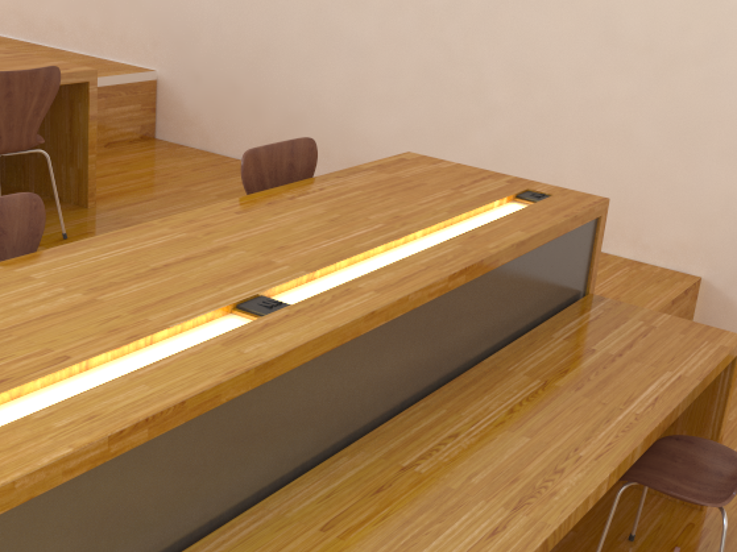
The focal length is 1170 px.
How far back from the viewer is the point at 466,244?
3.11m

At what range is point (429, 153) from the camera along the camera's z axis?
5.70 m

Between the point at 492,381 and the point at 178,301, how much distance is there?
3.05ft

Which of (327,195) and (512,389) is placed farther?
(327,195)

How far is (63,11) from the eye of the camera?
6.76m

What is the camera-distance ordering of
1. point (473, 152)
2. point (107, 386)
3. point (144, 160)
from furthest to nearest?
point (144, 160) → point (473, 152) → point (107, 386)

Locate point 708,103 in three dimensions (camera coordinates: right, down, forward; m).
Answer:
(1.44, -0.73, 4.93)

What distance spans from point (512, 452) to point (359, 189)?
46.2 inches

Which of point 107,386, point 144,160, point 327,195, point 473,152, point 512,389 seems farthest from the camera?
point 144,160

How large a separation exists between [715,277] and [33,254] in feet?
10.8

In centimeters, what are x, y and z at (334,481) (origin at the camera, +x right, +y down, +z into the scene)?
(-7, 43, 246)

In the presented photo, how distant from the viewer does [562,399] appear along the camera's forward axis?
297cm

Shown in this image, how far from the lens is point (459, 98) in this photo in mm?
5549

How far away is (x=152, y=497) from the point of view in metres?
2.07

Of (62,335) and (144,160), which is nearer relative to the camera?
(62,335)

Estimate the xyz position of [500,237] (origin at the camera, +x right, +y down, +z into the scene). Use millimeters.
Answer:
(363, -105, 3205)

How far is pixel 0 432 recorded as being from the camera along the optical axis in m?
1.88

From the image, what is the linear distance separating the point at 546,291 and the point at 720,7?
1.97m

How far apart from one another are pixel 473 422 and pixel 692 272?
8.64ft

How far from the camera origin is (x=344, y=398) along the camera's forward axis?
2585 mm

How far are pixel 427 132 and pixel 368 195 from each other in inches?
88.6

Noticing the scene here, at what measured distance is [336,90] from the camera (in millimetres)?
5905

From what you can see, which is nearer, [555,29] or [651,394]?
[651,394]
